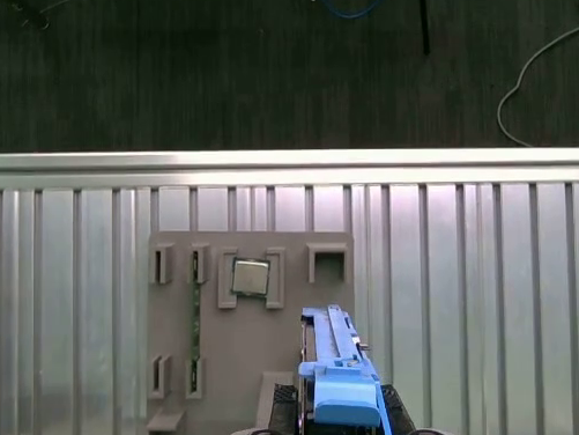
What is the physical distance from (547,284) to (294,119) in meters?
0.930

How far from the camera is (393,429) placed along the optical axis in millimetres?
123

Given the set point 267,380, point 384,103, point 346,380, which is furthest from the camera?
point 384,103

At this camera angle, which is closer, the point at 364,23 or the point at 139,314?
the point at 139,314

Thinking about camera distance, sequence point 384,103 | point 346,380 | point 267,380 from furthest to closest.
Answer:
point 384,103 > point 267,380 > point 346,380

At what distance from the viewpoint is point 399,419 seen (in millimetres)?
129

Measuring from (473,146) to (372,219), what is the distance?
95.1 centimetres

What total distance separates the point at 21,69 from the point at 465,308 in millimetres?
1353

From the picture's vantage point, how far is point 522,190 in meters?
0.472

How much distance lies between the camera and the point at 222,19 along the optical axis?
1.302 m

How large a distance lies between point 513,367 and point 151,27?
1255mm

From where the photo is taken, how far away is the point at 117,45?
130.3 cm

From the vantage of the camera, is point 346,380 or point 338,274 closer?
point 346,380

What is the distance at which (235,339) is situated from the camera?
0.460 meters

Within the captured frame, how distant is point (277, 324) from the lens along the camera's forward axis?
0.461 metres

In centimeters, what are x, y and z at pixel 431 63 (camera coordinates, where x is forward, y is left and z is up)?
(129.2, -41.1, 44.6)

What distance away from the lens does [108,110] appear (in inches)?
51.19

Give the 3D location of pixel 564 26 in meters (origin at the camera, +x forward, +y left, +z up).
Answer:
(1.295, -0.815, 0.567)

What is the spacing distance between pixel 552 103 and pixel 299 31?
0.768 m

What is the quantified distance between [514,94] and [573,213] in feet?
3.151

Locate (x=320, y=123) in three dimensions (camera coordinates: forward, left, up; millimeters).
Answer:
(1292, -89, 268)

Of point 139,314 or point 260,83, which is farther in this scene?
point 260,83

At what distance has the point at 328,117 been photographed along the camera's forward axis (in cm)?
129.2
